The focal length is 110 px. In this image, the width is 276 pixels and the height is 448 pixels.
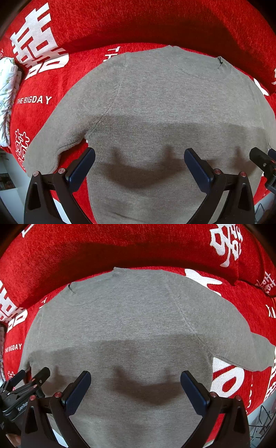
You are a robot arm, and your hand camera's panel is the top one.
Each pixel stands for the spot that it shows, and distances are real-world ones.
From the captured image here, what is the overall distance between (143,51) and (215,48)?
0.181 m

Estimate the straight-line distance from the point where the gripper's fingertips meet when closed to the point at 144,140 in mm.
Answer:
26

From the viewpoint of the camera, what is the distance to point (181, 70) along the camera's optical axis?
0.183 metres

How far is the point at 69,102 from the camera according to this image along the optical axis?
0.194 m

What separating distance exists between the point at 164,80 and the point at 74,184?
0.194 meters

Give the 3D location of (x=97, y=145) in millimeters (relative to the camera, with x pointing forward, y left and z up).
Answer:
(157, 66, -46)

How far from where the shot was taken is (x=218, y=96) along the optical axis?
0.161 meters

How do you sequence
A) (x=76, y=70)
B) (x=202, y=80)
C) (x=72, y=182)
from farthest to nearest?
1. (x=76, y=70)
2. (x=202, y=80)
3. (x=72, y=182)

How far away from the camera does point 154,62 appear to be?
0.629ft

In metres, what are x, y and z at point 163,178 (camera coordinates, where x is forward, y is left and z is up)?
(0.136, -0.036, -0.091)

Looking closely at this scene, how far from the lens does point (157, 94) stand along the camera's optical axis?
0.566 feet

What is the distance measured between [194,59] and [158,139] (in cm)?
19.2

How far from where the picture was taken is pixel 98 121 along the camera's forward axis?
0.160 meters

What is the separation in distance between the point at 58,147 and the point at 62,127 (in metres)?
0.049

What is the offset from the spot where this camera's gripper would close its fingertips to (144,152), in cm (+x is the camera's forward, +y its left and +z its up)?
(1.9, -0.9, -1.6)

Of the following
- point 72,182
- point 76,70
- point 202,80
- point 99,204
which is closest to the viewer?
point 72,182

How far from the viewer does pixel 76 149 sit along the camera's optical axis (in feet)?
0.560

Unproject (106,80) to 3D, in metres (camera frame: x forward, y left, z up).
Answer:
(0.185, 0.061, 0.070)

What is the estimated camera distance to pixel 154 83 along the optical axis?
0.179 meters

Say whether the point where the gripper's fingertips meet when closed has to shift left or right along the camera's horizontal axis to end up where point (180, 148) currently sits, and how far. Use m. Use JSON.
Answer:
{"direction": "right", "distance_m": 0.063}

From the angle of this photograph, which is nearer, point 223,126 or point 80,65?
point 223,126

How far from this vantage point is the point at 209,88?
0.549 feet

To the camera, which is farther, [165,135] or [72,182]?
[165,135]

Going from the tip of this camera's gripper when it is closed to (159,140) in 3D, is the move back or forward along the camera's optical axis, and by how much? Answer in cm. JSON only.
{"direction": "forward", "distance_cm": 2.3}

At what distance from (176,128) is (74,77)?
268 millimetres

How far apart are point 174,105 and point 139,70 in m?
0.091
